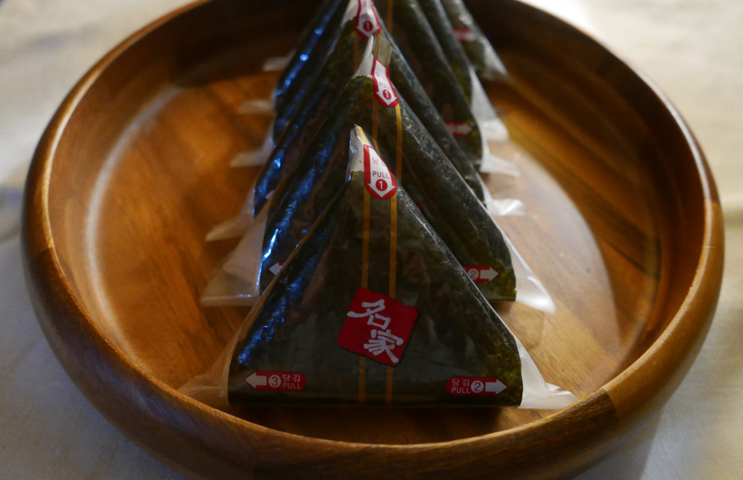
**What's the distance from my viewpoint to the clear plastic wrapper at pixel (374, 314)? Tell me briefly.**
Approximately 281 millimetres.

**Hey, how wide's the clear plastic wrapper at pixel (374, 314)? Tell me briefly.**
About 110 millimetres, judging by the image.

